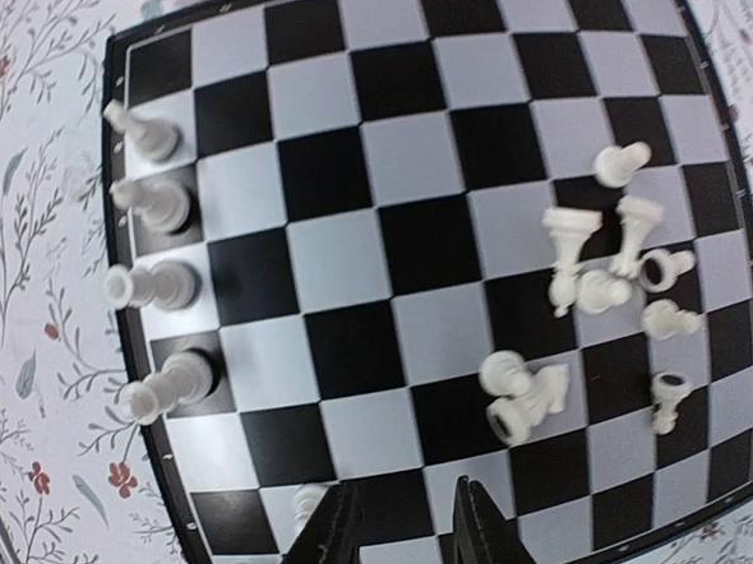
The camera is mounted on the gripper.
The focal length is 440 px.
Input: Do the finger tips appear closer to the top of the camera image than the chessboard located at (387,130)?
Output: nope
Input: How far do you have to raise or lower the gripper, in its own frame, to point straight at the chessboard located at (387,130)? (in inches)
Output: up by 2.8 inches
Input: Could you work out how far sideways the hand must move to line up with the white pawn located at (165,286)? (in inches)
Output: left by 3.2 inches
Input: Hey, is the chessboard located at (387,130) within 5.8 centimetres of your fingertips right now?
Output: nope
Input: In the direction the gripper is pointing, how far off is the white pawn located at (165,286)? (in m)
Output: about 0.058 metres
